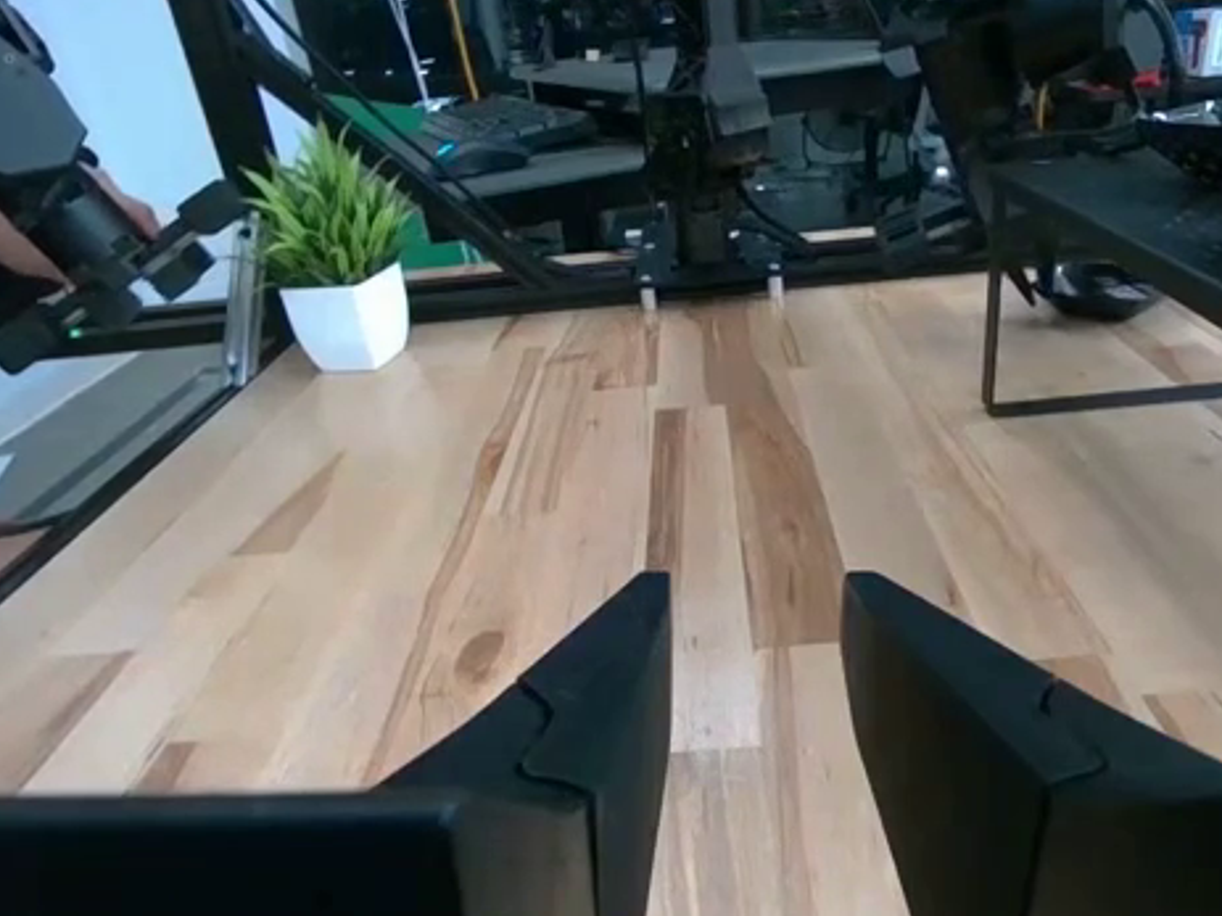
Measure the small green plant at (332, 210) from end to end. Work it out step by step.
Physical span ≈ 9.5 cm
Edge pixels: (264, 254), (382, 178)
Apparent span = √((382 - 264)² + (254 - 178)²) = 140 px
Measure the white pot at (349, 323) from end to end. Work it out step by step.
Physical span ≈ 8.1 cm
Edge pixels: (297, 336), (408, 312)
Apparent span = √((408 - 297)² + (336 - 312)²) = 114 px
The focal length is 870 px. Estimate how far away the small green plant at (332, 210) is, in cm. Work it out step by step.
Depth = focal length · physical span / apparent span = 870 · 9.5 / 140 = 59.0 cm
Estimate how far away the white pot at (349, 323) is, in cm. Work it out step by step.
Depth = focal length · physical span / apparent span = 870 · 8.1 / 114 = 61.8 cm
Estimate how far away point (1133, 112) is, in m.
0.456
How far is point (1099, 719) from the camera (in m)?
0.068
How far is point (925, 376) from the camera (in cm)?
54.8
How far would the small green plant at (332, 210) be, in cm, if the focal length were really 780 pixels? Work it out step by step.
Depth = focal length · physical span / apparent span = 780 · 9.5 / 140 = 52.9 cm
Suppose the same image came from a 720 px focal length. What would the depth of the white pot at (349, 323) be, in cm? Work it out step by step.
Depth = focal length · physical span / apparent span = 720 · 8.1 / 114 = 51.2 cm
